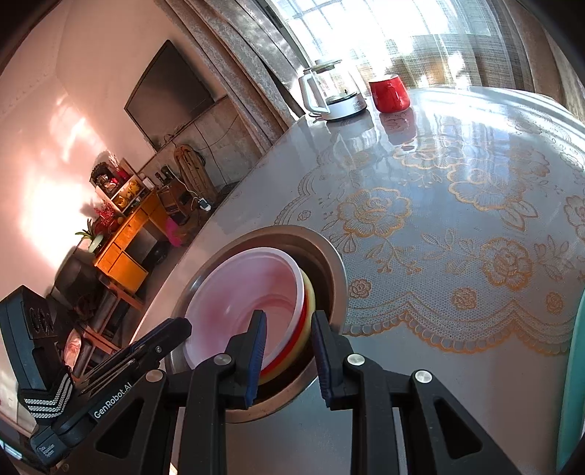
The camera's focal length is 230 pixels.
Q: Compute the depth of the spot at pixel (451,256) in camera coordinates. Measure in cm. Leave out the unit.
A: 16
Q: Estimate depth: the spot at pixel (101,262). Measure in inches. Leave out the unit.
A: 71
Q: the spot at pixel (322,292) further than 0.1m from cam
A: yes
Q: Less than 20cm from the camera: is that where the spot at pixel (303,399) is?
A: yes
